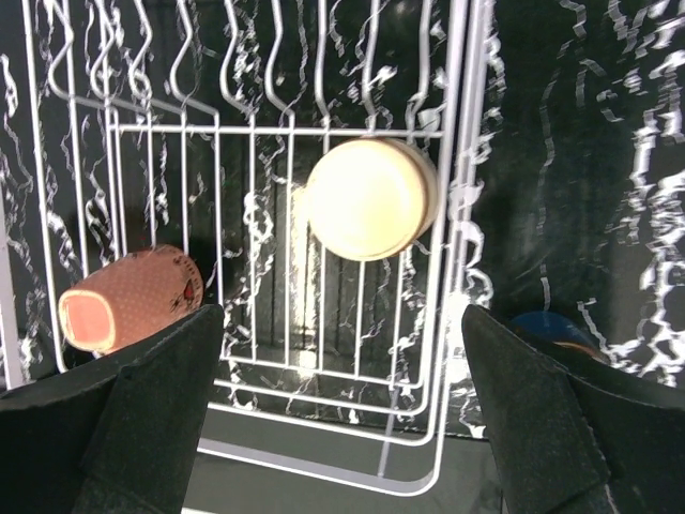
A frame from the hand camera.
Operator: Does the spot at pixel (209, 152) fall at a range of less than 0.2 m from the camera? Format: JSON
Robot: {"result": false}
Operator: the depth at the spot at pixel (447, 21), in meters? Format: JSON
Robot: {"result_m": 0.294}
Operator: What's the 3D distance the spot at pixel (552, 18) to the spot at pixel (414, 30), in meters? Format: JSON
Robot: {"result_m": 0.092}
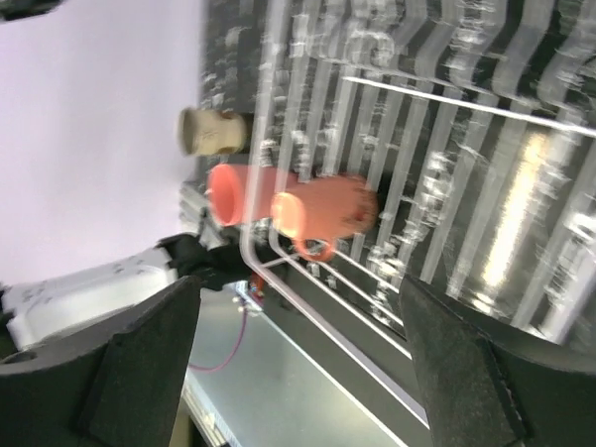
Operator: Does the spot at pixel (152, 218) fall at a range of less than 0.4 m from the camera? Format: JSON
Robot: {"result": false}
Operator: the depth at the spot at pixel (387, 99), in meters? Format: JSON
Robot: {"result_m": 0.410}
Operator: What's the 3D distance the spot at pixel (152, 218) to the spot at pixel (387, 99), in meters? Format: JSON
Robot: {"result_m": 0.628}
